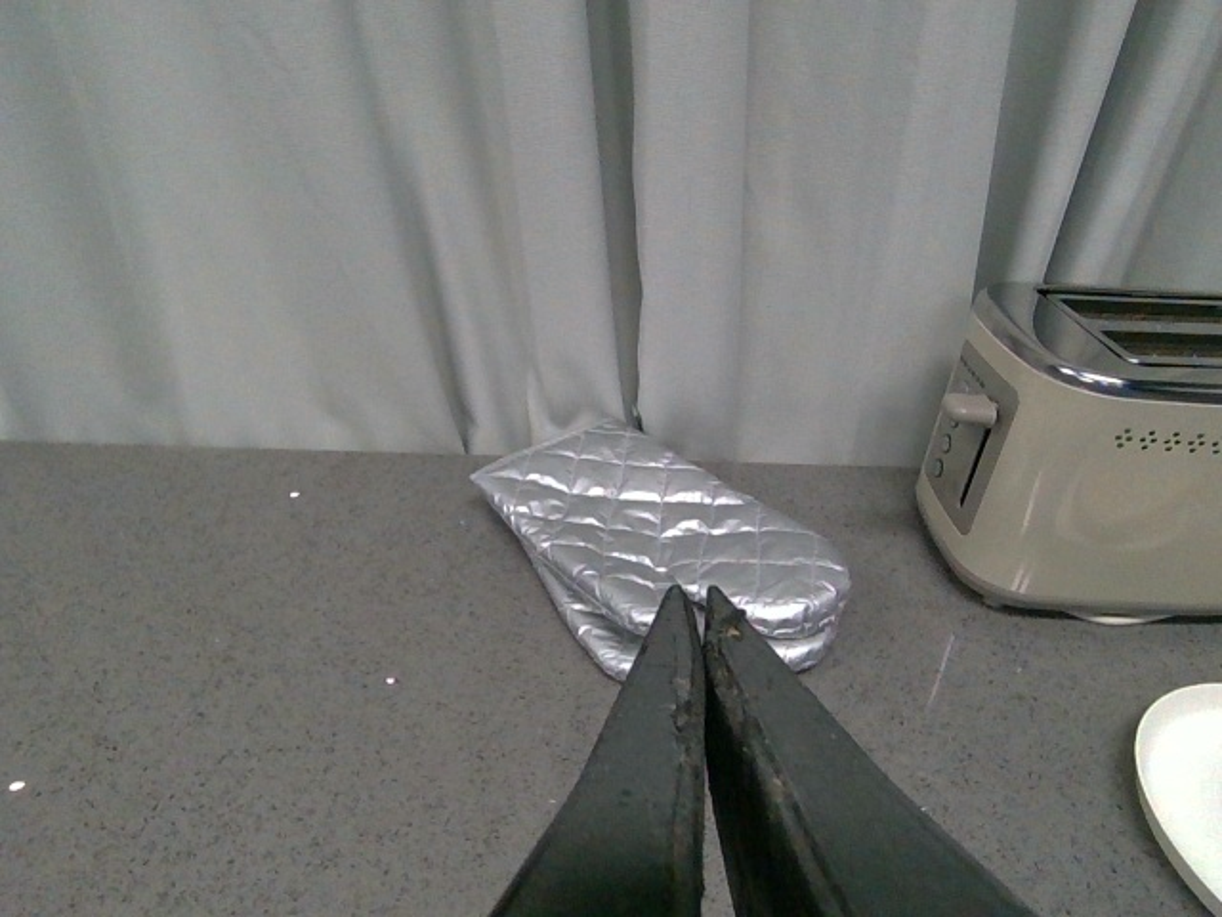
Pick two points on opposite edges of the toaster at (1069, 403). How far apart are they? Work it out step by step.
True size ≈ 23.1 cm
Edge pixels: (1069, 287), (1069, 612)
Size in the image = 612 - 287 = 325 px
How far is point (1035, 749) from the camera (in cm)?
43.1
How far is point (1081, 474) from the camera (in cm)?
45.0
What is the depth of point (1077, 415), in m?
0.431
